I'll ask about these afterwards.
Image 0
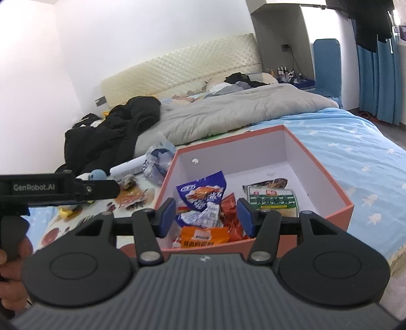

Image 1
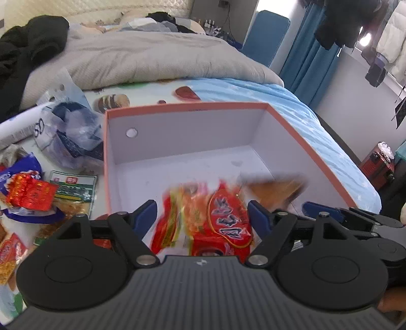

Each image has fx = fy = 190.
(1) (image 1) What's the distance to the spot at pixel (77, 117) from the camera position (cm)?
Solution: Roughly 26.2 cm.
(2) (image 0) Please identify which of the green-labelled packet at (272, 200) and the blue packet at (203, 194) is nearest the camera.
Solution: The green-labelled packet.
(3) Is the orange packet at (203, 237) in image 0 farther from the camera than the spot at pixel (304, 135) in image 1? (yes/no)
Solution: No.
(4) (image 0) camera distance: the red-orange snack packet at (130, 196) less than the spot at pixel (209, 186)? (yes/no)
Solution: No.
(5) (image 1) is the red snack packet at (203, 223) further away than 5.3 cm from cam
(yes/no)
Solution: Yes.
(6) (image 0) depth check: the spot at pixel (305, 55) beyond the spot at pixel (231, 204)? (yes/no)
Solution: Yes.
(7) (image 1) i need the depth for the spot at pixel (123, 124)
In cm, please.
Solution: Roughly 27.0 cm.
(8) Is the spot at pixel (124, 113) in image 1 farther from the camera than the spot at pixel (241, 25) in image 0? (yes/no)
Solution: No.
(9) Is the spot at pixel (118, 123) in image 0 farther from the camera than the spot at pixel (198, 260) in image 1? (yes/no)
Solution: Yes.
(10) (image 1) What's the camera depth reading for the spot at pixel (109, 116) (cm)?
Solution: Roughly 24.6 cm.
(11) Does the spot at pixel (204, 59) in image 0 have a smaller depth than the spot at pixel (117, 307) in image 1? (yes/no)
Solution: No.
